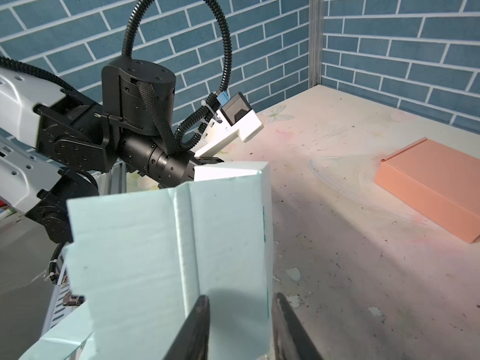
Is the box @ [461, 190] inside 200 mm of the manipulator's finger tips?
no
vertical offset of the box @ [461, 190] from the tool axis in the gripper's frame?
41 mm down
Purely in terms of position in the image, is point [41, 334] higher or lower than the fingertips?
lower
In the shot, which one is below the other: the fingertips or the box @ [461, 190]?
the fingertips
